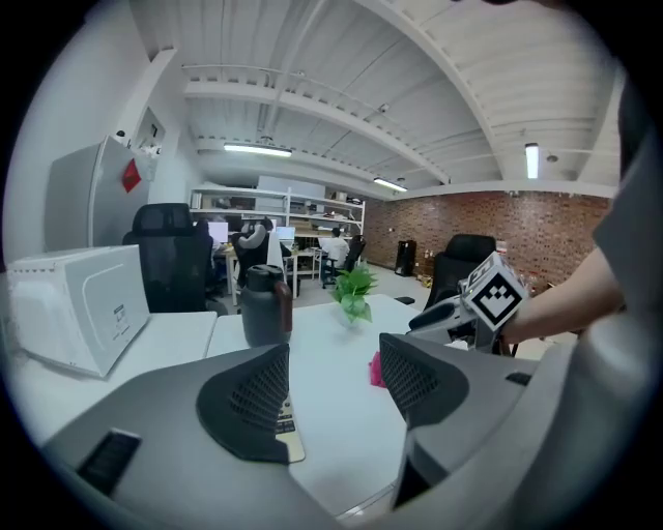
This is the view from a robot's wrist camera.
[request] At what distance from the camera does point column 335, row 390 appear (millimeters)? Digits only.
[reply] 272
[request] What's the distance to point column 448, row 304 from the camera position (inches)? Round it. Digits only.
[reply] 10
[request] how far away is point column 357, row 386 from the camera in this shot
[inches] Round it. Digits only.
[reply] 11
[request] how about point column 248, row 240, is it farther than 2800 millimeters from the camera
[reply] nope
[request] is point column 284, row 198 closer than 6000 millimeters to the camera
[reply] yep
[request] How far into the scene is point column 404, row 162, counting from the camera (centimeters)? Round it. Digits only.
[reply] 299
